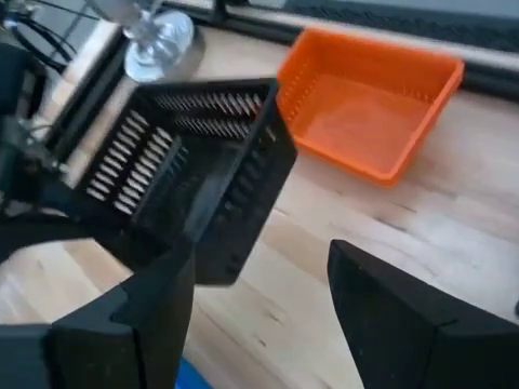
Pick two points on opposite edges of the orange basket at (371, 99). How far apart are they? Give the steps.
True span ≈ 11.9 cm
Edges: (329, 160), (386, 42)
Apparent span = √((386 - 329)² + (160 - 42)²) = 131 px
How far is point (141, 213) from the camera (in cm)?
28.6
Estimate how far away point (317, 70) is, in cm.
39.1
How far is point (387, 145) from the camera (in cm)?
34.0
